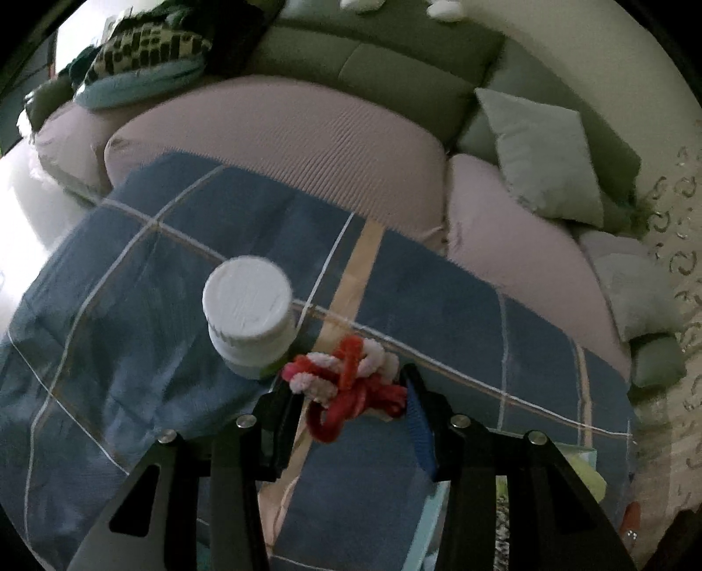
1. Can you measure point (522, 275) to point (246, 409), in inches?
18.2 inches
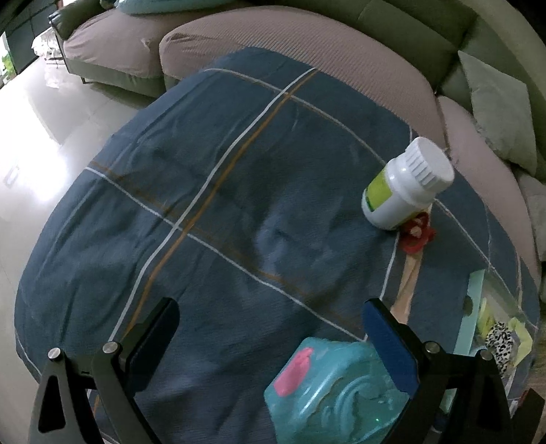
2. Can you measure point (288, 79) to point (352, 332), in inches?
12.8 inches
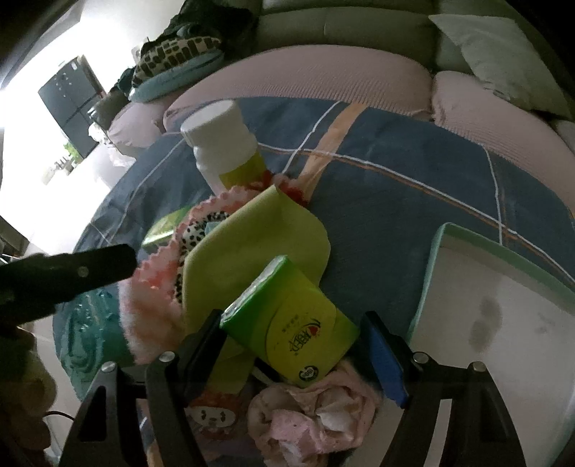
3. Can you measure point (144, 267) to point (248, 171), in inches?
4.4 inches
